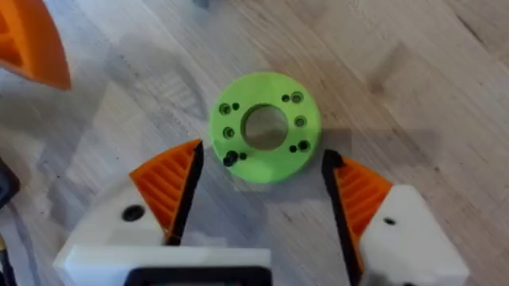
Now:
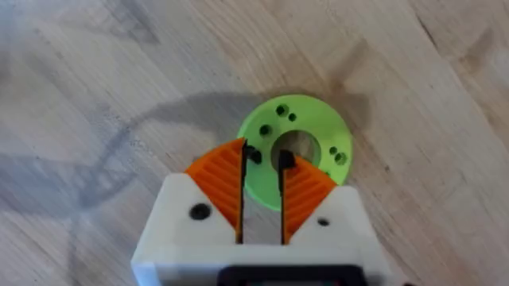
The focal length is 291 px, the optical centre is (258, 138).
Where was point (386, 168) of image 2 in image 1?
[436, 168]
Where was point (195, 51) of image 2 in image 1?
[242, 64]
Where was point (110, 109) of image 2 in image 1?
[173, 116]
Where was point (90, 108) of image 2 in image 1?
[158, 116]
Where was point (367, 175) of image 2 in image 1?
[415, 176]
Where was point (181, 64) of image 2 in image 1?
[231, 76]
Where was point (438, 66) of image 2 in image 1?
[487, 62]
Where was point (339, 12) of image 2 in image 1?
[375, 19]
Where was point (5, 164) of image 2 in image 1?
[94, 163]
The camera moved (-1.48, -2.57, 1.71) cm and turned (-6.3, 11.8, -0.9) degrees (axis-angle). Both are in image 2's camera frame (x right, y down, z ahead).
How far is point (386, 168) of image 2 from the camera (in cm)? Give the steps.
Same point in image 1: (436, 168)
Lens distortion: small
Corrected for the turn = (436, 168) rotated by (6.3, -11.8, 0.9) degrees = (361, 137)
Disparity in y = 137 − 168 = -31 px
Pixels from centre = 137 − 138 = -1 px
Depth = (focal length × move down − pixels from centre × move ahead) ÷ disparity = (291 × (-2.57) − (-1) × 1.71) ÷ (-31) = (-747.87 − (-1.71)) ÷ (-31) = -746.16 ÷ (-31) = 24.1 cm
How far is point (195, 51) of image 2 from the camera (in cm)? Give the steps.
Same point in image 1: (242, 64)
Lens distortion: small
Corrected for the turn = (242, 64) rotated by (6.3, -11.8, 0.9) degrees = (180, 25)
Disparity in y = 25 − 51 = -26 px
Pixels from centre = 25 − 138 = -113 px
Depth = (focal length × move down − pixels from centre × move ahead) ÷ disparity = (291 × (-2.57) − (-113) × 1.71) ÷ (-26) = (-747.87 − (-193.23)) ÷ (-26) = -554.64 ÷ (-26) = 21.3 cm
